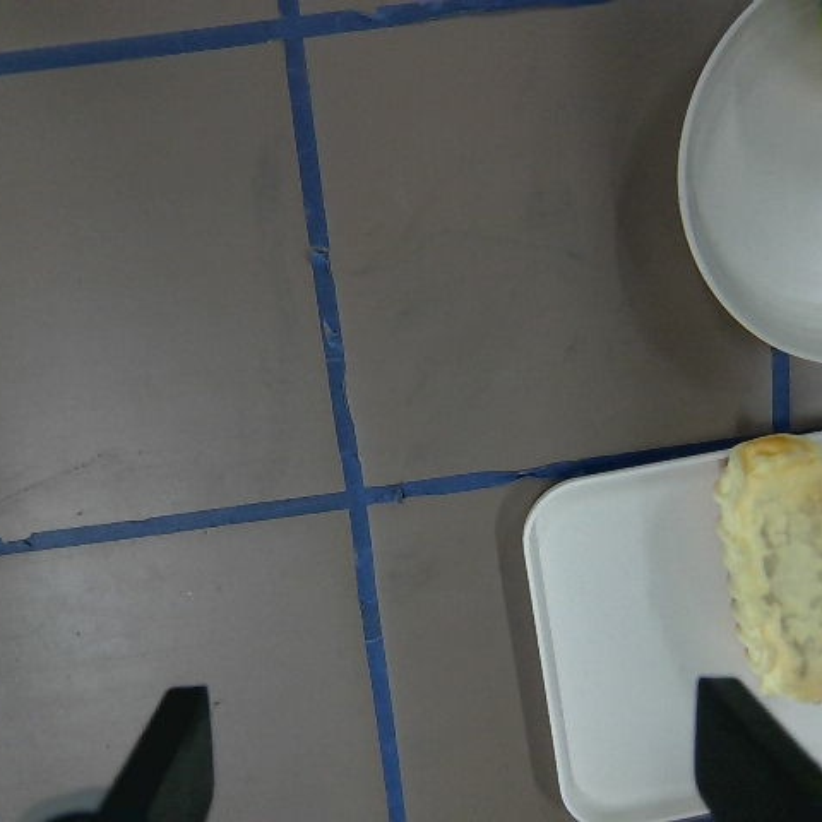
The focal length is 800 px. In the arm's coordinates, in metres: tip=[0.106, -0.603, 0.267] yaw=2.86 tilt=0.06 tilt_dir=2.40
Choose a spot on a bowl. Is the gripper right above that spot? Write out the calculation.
Bowl: at (805, 170)
Spot straight below the gripper: (383, 448)
Gap right in the picture: about 0.220 m
Gap up in the picture: about 0.142 m
Picture right, in the arm's axes = (cos(yaw), sin(yaw)) = (cos(2.86), sin(2.86)) = (-0.961, 0.278)
Picture up, in the arm's axes = (-sin(yaw), cos(yaw)) = (-0.278, -0.961)
Move = gap right * picture right + gap up * picture up = 0.220 * (-0.961, 0.278) + 0.142 * (-0.278, -0.961) = (-0.251, -0.075) m
Goal = tip + move = (0.106, -0.603) + (-0.251, -0.075) = (-0.145, -0.678) m
Length of the move = sqrt((-0.251)^2 + (-0.075)^2) = 0.262 m
Lined up (within 0.02 m)? 0.262 >= 0.02, so no
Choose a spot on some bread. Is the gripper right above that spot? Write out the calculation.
Bread: at (793, 552)
Spot straight below the gripper: (383, 448)
Gap right in the picture: about 0.208 m
Gap up in the picture: about -0.052 m
Picture right, in the arm's axes = (cos(yaw), sin(yaw)) = (cos(2.86), sin(2.86)) = (-0.961, 0.278)
Picture up, in the arm's axes = (-sin(yaw), cos(yaw)) = (-0.278, -0.961)
Move = gap right * picture right + gap up * picture up = 0.208 * (-0.961, 0.278) + (-0.052) * (-0.278, -0.961) = (-0.185, 0.108) m
Goal = tip + move = (0.106, -0.603) + (-0.185, 0.108) = (-0.079, -0.495) m
Length of the move = sqrt((-0.185)^2 + 0.108^2) = 0.214 m
Lined up (within 0.02 m)? 0.214 >= 0.02, so no
